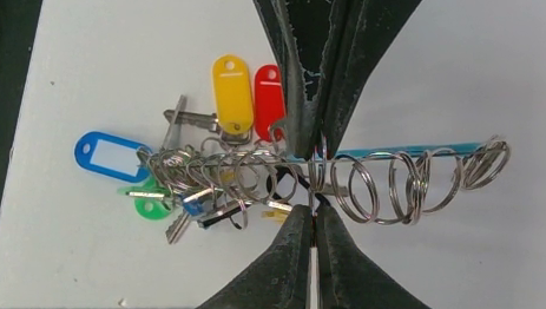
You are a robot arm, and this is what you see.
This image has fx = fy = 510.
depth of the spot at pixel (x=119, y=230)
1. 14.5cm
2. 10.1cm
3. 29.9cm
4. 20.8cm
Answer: 3
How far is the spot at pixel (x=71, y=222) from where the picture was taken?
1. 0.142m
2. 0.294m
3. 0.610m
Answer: 2
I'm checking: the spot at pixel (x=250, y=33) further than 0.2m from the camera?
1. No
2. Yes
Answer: 2
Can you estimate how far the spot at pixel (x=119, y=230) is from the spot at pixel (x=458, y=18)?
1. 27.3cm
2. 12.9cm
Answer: 1
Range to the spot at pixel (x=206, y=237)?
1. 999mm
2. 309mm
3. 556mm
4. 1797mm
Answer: 2
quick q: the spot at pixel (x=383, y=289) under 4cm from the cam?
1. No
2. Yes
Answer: 1
